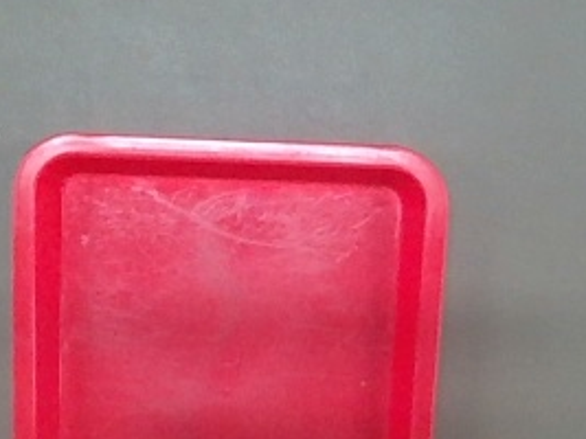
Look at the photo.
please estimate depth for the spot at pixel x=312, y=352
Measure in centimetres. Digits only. 55.3
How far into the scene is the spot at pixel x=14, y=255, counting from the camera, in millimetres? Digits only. 514
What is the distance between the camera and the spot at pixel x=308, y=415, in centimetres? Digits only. 55.5
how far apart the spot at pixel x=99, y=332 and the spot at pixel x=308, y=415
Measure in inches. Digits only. 5.8
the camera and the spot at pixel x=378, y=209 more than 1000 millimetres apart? No.
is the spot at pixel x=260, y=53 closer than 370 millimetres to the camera No.
